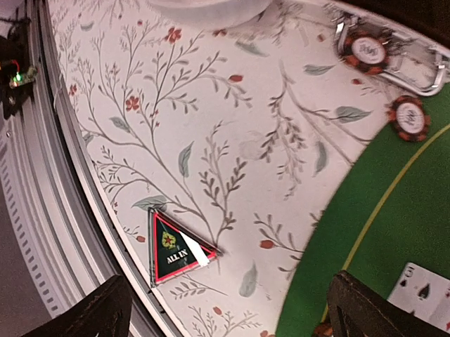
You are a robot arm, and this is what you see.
> If the card @ 419,291 and the triangle @ 177,252 were packed into a tray keeping their left-to-right order from the photo, which end would the triangle @ 177,252 go in, left or right?
[A] right [B] left
B
> Would the card @ 419,291 be in the half of this photo touching the neighbouring image if the neighbour went on the left?
[A] yes [B] no
B
